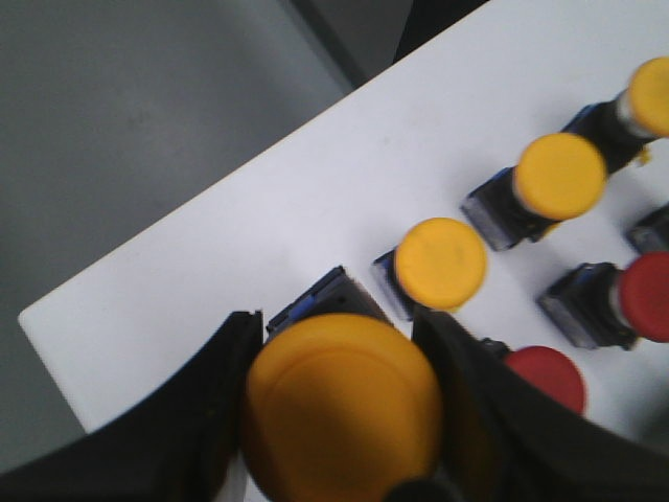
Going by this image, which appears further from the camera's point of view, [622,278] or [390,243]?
[390,243]

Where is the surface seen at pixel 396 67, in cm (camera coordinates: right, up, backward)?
(3.6, 9.5, -30.4)

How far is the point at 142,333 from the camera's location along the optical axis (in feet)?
0.870

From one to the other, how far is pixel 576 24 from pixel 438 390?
29.6 centimetres

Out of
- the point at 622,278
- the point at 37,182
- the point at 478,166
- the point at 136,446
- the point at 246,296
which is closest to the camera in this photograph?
the point at 136,446

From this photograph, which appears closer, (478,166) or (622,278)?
(622,278)

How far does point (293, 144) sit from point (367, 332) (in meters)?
0.205

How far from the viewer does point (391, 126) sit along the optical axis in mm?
297

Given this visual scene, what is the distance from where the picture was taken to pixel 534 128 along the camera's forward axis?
303 mm

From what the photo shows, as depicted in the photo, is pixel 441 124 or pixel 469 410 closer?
pixel 469 410

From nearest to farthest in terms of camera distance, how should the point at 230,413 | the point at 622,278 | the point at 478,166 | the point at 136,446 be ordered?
the point at 136,446, the point at 230,413, the point at 622,278, the point at 478,166

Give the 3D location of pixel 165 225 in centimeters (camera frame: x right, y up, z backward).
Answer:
(-9.1, 0.1, -27.7)

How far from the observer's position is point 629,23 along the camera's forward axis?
0.320 meters

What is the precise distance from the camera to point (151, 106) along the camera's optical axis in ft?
3.557

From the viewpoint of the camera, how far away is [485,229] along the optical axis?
0.924 feet

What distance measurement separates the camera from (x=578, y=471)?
6.1 centimetres

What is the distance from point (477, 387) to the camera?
0.085 meters

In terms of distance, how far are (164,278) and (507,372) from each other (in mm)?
217

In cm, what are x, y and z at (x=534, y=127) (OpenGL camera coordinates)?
(11.7, 5.9, -30.3)

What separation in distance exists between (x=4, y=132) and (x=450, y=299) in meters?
1.130

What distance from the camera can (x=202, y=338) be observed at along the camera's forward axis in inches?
10.53

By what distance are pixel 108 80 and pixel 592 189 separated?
1090 millimetres

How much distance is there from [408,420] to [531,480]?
29mm
